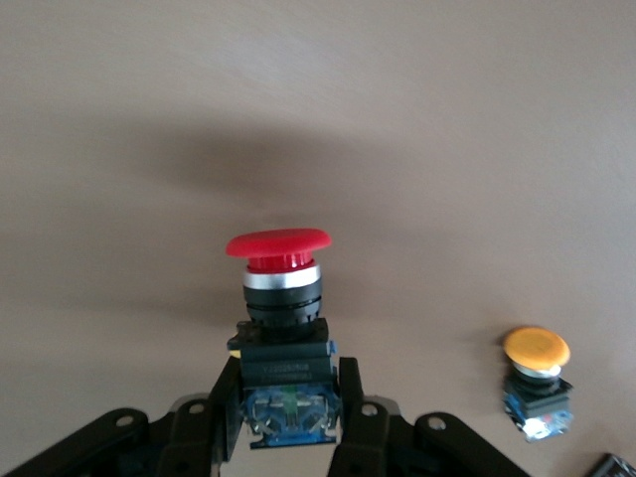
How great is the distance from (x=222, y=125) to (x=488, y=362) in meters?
0.25

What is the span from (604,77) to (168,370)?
334 millimetres

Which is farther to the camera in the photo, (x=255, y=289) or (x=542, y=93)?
(x=542, y=93)

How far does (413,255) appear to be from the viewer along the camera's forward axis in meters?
0.25

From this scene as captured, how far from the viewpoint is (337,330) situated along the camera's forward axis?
0.27 metres

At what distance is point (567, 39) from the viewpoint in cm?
22.1

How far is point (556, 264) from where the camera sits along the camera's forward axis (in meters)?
0.27

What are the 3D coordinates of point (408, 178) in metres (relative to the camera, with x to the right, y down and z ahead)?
(0.054, -0.038, 0.237)

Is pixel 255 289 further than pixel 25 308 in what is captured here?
No

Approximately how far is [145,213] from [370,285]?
14.7 centimetres

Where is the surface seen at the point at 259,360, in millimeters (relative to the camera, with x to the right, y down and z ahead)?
(-21, 43, 136)

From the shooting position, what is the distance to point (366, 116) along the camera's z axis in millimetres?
222

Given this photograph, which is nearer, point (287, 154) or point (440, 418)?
point (440, 418)

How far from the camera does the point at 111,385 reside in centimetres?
25.8

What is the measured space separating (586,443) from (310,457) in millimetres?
243

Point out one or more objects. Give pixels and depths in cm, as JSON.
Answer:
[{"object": "orange-capped button", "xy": [536, 383], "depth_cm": 27.0}]

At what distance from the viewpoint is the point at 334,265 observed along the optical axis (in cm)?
25.0

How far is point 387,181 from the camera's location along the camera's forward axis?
9.28 inches
